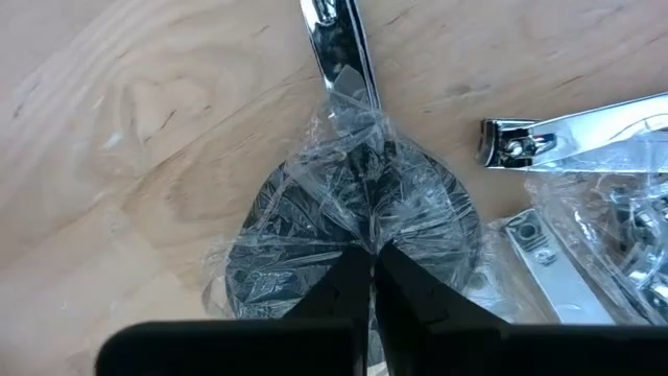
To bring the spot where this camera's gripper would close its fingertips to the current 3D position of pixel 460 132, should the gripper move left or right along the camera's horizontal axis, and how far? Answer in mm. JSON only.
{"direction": "right", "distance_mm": 30}

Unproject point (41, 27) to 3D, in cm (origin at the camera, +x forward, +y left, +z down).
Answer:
(10.7, 9.4, -5.2)

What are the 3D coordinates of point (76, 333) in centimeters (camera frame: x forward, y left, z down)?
(14.7, 11.4, 6.3)

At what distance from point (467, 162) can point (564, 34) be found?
0.045m

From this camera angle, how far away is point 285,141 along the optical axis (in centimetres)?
11.4

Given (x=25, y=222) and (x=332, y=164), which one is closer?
(x=332, y=164)

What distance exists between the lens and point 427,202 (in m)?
0.109

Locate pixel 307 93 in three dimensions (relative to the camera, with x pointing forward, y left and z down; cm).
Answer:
(10.8, 0.9, -3.1)

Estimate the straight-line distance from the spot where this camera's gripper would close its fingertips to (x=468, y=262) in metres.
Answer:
0.036

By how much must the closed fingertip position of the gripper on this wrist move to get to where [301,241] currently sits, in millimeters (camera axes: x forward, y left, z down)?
(2, 22, -2)

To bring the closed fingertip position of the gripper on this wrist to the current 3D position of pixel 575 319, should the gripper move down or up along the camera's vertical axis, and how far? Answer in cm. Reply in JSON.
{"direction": "down", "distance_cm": 2.6}

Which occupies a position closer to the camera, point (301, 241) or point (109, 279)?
point (301, 241)

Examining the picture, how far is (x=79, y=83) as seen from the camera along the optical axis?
4.39 inches

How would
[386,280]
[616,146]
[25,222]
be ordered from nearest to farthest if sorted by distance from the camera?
[386,280] → [616,146] → [25,222]

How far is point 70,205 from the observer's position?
0.127 meters

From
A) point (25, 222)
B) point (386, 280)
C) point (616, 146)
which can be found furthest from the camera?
point (25, 222)

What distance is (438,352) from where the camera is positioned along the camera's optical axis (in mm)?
53

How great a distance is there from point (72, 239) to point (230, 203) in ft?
0.222

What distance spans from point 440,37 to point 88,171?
5.09 inches

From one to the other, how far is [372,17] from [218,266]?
0.104 meters

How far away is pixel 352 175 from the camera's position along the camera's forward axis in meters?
0.108

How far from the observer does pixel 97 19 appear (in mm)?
105

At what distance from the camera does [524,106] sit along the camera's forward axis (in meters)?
0.105

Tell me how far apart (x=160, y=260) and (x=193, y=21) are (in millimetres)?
88

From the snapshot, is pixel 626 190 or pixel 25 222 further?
pixel 25 222

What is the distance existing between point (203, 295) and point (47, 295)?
0.068 m

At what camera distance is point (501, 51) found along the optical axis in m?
0.101
